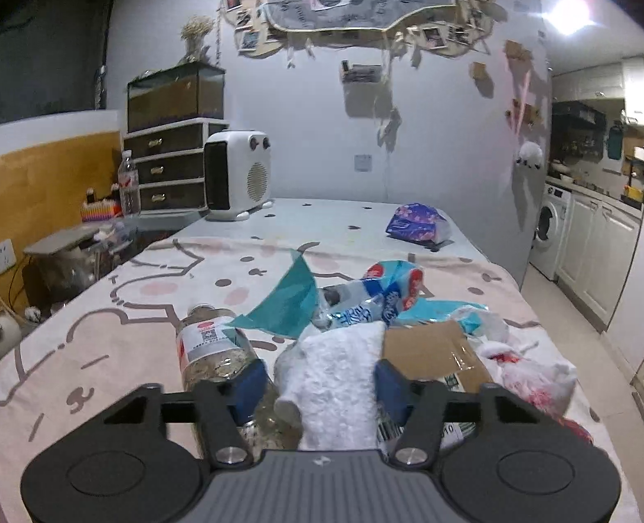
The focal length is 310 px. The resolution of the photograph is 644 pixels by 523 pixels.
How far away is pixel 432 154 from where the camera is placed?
927mm

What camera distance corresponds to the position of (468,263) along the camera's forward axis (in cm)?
48.4

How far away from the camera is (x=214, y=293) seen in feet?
1.318

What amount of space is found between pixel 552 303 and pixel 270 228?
7.389 feet

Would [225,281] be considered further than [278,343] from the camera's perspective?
Yes

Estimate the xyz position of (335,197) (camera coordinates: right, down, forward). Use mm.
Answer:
(47, -222, 1041)

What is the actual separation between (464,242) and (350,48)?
72.8cm

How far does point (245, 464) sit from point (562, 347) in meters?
2.022

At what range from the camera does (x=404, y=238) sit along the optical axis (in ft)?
2.034

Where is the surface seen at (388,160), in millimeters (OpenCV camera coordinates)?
(219, -338, 964)

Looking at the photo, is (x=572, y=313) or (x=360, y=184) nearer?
(x=360, y=184)

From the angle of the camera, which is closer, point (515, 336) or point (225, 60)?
point (515, 336)

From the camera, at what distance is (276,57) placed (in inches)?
34.61

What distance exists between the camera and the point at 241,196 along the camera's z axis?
0.767m

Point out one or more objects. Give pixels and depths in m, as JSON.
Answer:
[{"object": "cardboard box", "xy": [434, 357], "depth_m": 0.173}]

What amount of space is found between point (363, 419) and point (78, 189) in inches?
49.47

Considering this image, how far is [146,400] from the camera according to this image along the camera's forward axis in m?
0.075

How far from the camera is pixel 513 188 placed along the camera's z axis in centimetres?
90.5
